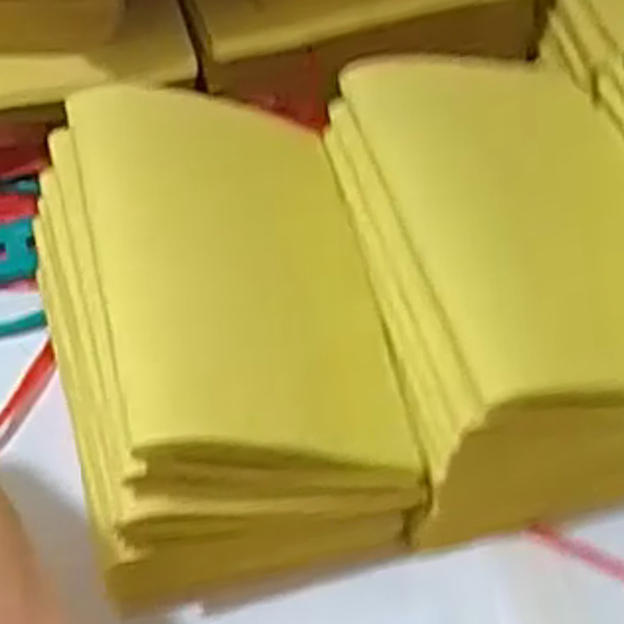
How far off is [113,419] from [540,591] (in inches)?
7.46

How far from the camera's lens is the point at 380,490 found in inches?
17.24

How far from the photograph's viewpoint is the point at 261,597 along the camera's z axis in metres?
0.474

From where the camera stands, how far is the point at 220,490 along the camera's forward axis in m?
0.406

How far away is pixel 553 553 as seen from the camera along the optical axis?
483mm

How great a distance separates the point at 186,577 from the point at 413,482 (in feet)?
0.314

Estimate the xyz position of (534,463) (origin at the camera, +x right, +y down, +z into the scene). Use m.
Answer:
(0.082, 0.056, 0.457)

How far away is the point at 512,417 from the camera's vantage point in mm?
417

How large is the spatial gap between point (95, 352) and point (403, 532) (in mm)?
145

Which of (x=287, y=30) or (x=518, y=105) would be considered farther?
(x=287, y=30)

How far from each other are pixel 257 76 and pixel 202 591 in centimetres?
23.6

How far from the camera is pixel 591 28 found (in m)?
0.581

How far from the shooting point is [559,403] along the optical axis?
0.417 metres

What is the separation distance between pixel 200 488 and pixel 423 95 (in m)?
0.195

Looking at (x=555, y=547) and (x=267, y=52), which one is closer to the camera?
(x=555, y=547)

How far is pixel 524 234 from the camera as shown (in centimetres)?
51.2

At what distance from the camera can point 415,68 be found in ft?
1.622

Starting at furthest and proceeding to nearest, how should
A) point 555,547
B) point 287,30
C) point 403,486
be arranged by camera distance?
point 287,30 > point 555,547 > point 403,486

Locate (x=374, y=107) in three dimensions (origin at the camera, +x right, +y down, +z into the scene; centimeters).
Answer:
(2.5, -8.4, 49.7)

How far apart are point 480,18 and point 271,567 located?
0.276m

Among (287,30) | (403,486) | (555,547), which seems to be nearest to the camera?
(403,486)

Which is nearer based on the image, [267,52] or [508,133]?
[508,133]

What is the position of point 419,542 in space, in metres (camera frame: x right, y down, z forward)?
(0.041, 0.090, 0.474)
